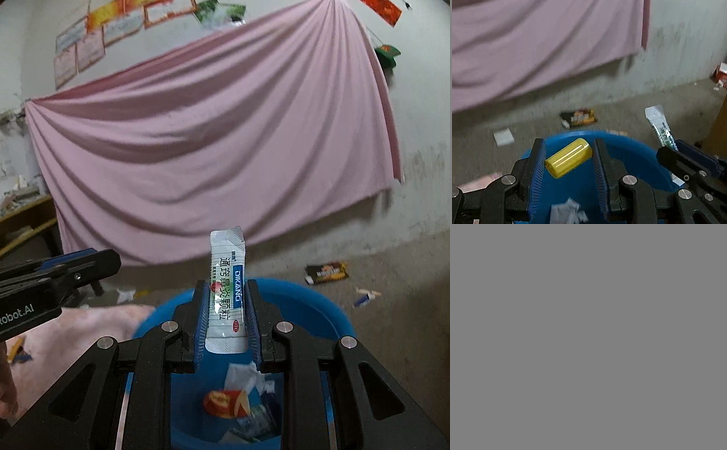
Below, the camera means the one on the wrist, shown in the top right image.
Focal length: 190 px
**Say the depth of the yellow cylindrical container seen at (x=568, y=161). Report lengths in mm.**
118

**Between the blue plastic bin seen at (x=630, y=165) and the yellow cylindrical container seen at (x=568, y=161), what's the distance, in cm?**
26.8

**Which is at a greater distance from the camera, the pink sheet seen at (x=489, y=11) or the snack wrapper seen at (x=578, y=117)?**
snack wrapper

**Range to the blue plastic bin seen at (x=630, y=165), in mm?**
357

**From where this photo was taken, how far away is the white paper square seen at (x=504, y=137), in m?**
0.927

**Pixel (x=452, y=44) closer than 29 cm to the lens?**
no

